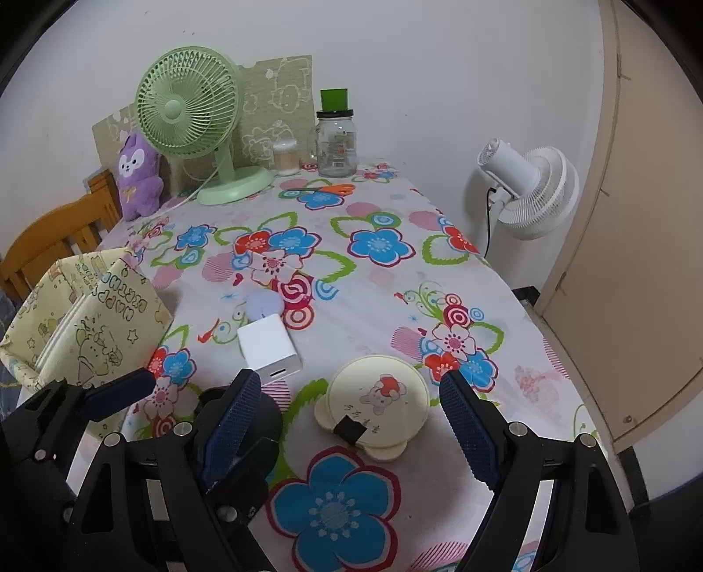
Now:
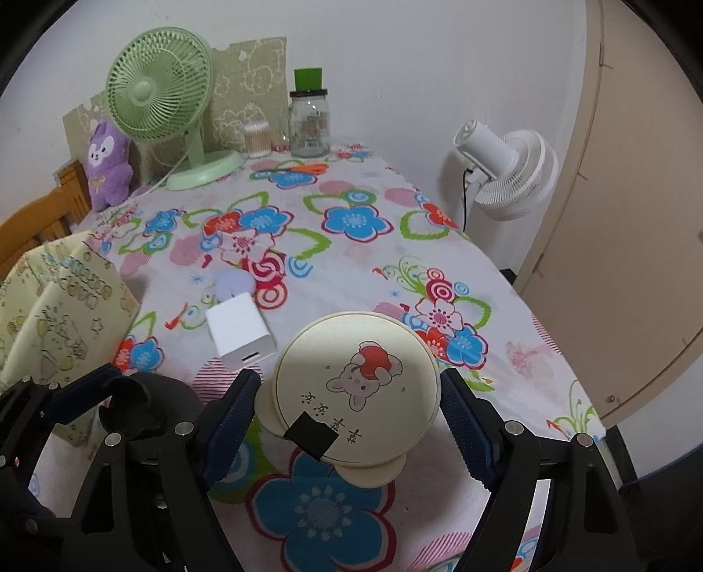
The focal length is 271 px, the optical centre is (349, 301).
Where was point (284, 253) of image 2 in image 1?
[311, 275]
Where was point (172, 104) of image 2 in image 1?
[202, 123]
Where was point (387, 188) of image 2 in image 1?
[412, 211]
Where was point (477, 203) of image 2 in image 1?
[500, 222]
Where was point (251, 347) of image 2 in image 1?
[279, 364]
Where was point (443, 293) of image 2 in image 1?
[459, 318]
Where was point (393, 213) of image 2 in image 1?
[417, 237]
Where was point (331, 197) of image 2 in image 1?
[358, 220]
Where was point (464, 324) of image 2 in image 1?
[477, 349]
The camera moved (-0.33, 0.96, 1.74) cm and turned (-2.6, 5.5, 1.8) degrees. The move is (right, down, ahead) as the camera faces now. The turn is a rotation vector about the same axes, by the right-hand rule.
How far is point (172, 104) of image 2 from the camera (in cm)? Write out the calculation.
Match in image 1: (202, 123)
Lens distortion: too large to triangulate
Estimated depth ~ 26.1 cm
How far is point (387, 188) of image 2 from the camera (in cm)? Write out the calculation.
Match in image 1: (412, 211)
Lens distortion: too large to triangulate
Estimated depth ~ 37.3 cm
